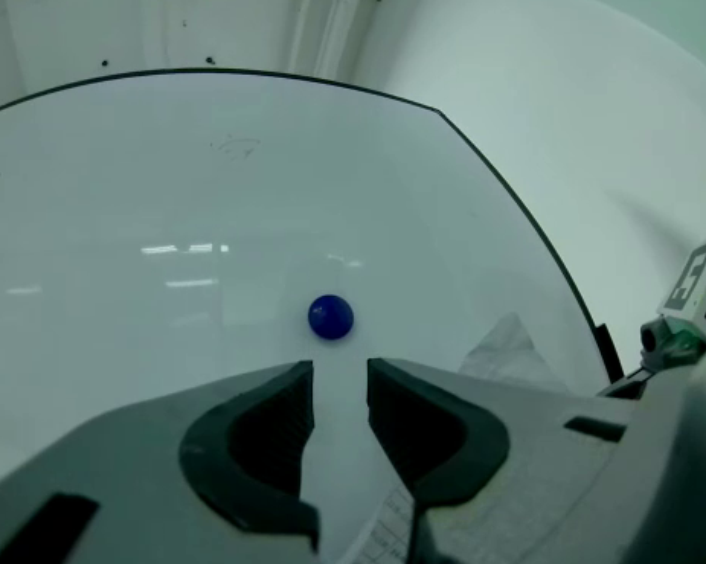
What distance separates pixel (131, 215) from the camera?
Roughly 14.5 centimeters.
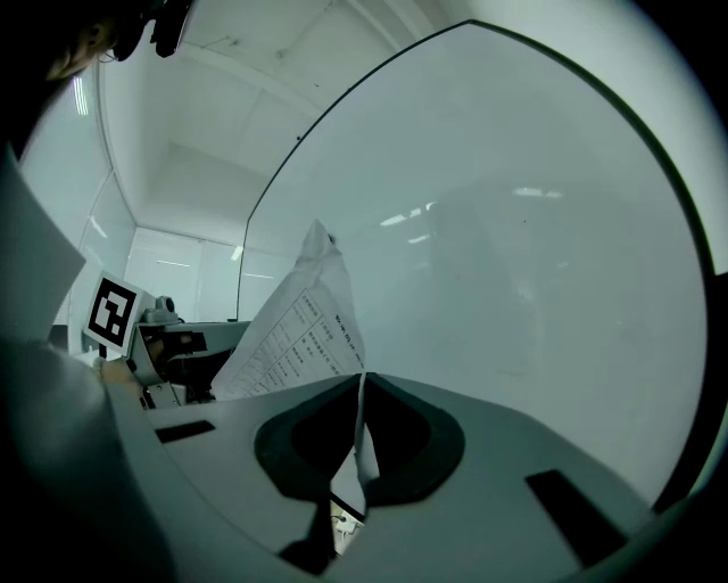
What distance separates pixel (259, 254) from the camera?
Roughly 51.1 centimeters.
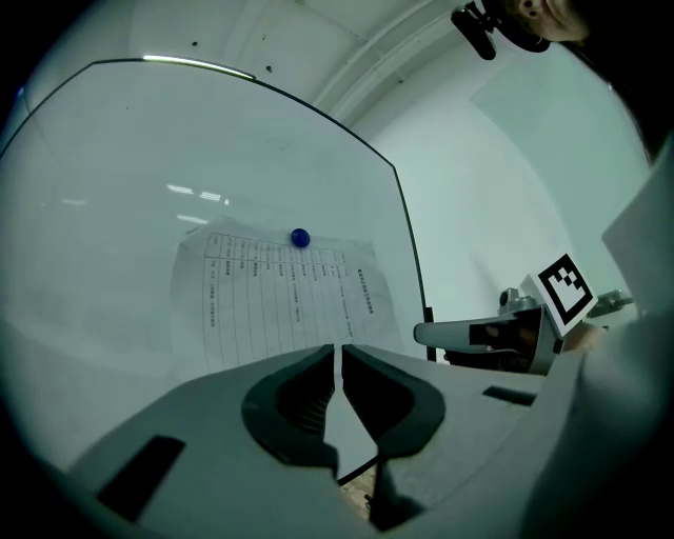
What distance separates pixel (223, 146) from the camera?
Roughly 18.8 centimeters.
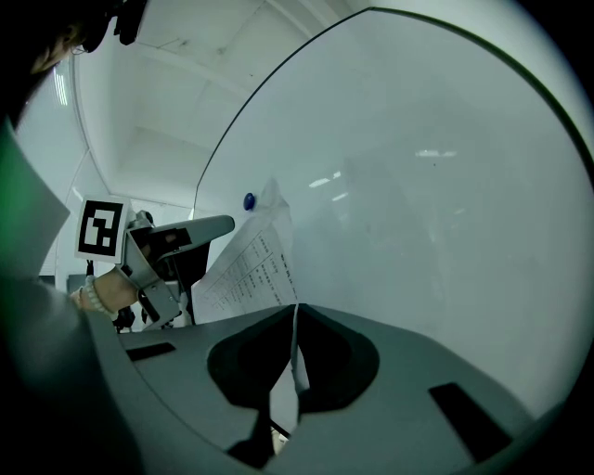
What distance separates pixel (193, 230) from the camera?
Roughly 14.4 centimeters.
